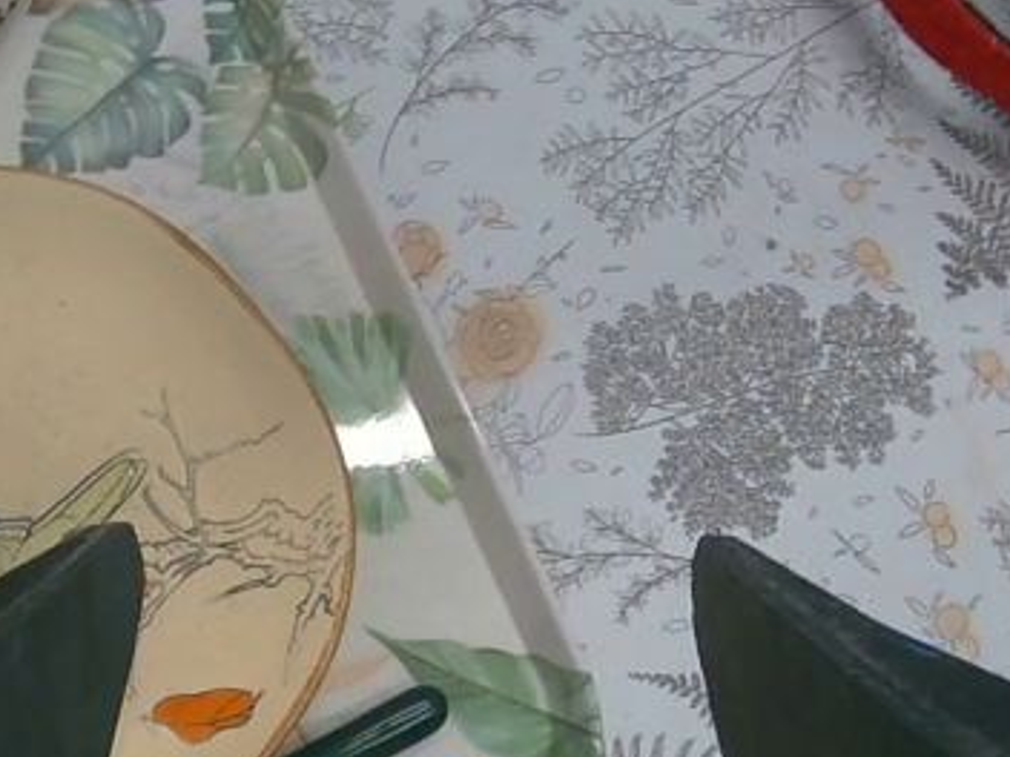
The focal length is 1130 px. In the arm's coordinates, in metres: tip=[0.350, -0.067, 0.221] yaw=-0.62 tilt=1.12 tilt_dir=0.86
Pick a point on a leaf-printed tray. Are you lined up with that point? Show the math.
Leaf-printed tray: pixel (153, 78)
Going straight down, the gripper lands at: (301, 626)
Gap right in the image ≈ -0.051 m
Gap up in the image ≈ 0.173 m
Image right, in the arm's axes = (cos(yaw), sin(yaw)) = (cos(-0.62), sin(-0.62)) = (0.814, -0.581)
Image up, in the arm's axes = (-sin(yaw), cos(yaw)) = (0.581, 0.814)
Move = gap right × image right + gap up × image up = -0.051 × (0.814, -0.581) + 0.173 × (0.581, 0.814) = (0.059, 0.170) m
Target = tip + move = (0.350, -0.067) + (0.059, 0.170) = (0.409, 0.103) m
Distance to move = √(0.059² + 0.170²) = 0.180 m
Lined up (within 0.02 m)? 0.180 ≥ 0.02, so no
